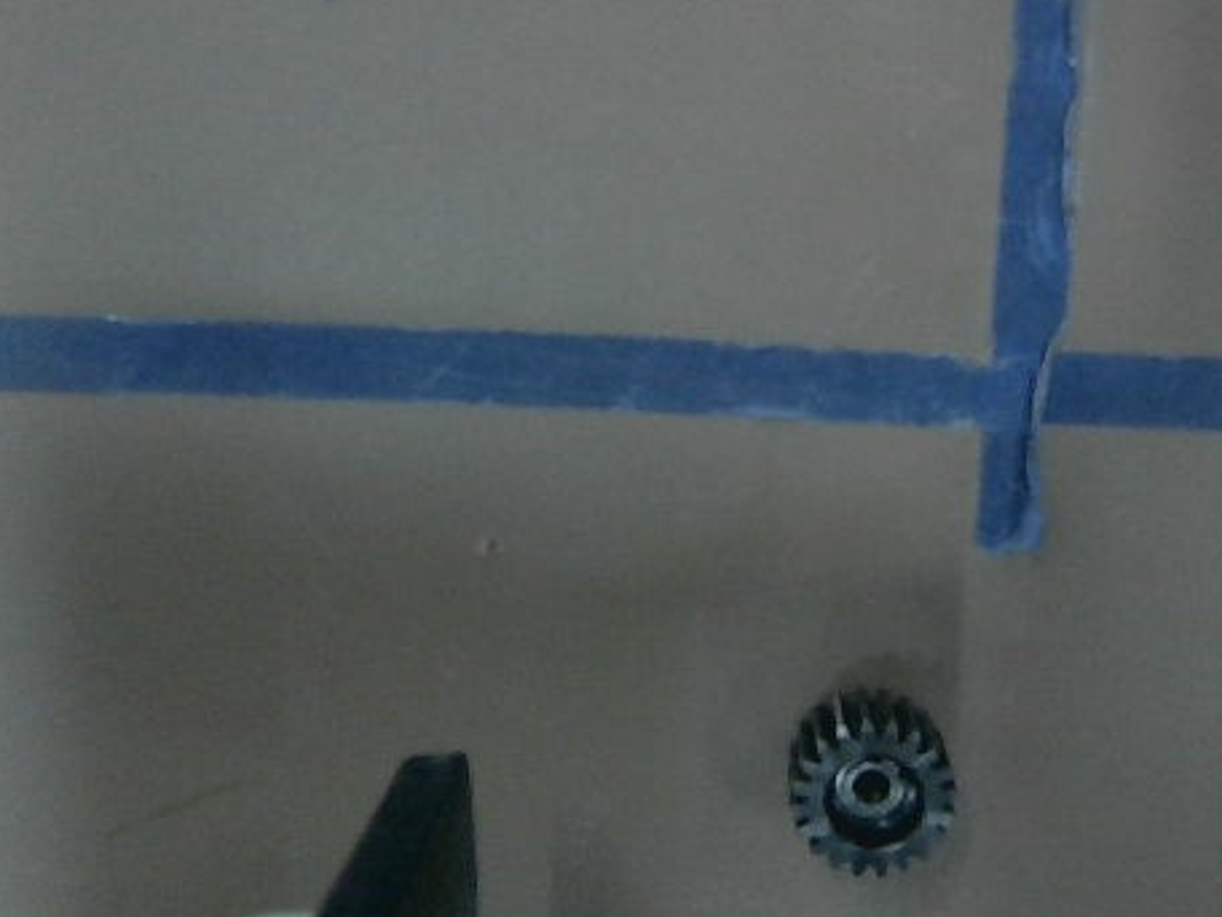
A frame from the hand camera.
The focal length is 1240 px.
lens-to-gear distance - 6.5 in
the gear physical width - 0.9 in
